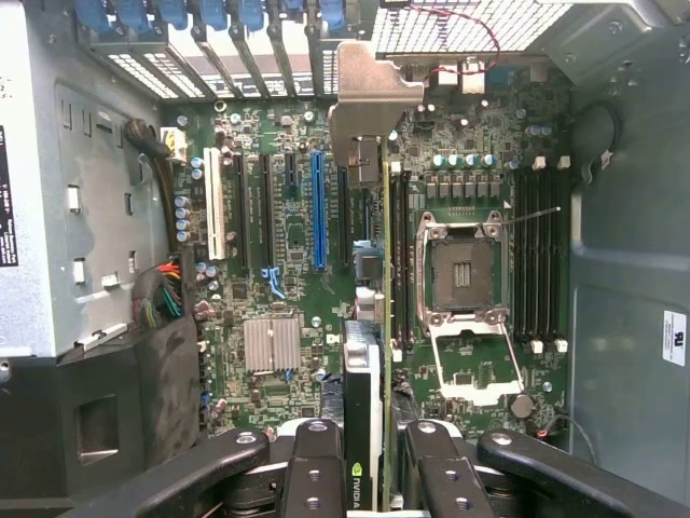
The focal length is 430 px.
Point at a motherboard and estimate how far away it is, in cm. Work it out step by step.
Pixel: (288, 242)
Edges: (196, 282), (567, 246)
Apparent size = sqrt((567 - 196)^2 + (282 - 246)^2) = 373 px
True size ≈ 30.6 cm
Distance from the camera = focal length * true size / apparent size = 430 * 30.6 / 373 = 35.3 cm
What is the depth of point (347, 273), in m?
0.348
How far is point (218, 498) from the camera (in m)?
0.091
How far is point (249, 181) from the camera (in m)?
0.339
